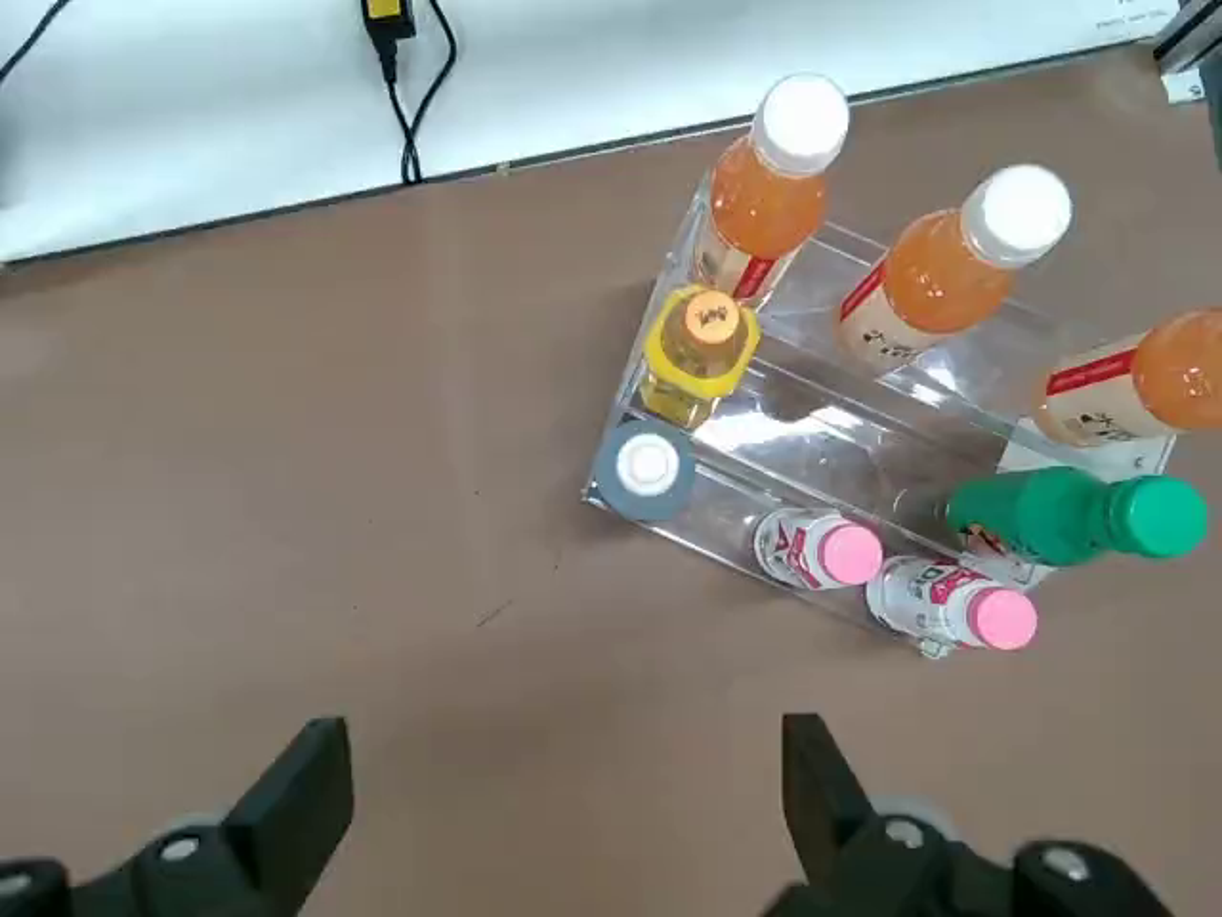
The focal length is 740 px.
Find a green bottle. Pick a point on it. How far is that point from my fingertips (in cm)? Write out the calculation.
Where the fingertips would meet: pixel (572, 721), depth ≈ 15.6 cm
Green bottle: pixel (1054, 516), depth ≈ 45.5 cm
Ahead = object depth - fingertip depth = 45.5 - 15.6 = 29.9 cm
Right of the fingertips ≈ 28.2 cm
Down from the fingertips ≈ -2.0 cm
Straight-line distance = √(ahead² + right² + down²) = √(29.9² + 28.2² + (-2.0)²) = 41.1 cm
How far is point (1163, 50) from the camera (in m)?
0.702
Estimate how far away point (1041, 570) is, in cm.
54.0
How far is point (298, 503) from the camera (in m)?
0.692
